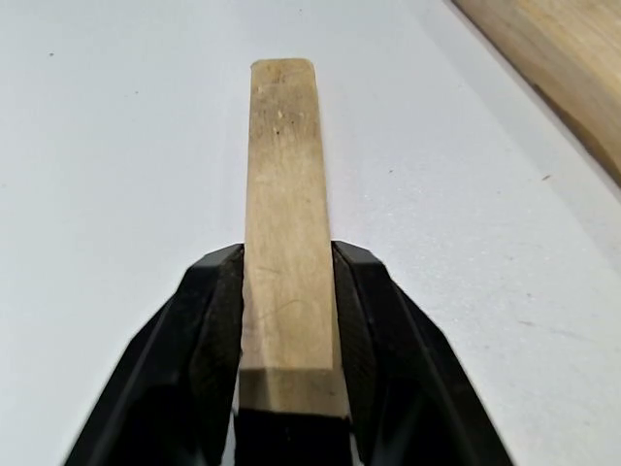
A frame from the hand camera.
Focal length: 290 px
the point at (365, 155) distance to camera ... 12 cm
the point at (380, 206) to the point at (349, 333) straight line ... 6 cm
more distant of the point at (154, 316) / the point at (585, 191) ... The point at (585, 191)
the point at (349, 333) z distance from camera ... 7 cm
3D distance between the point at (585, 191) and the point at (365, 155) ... 9 cm
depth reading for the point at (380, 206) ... 12 cm
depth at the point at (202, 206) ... 12 cm
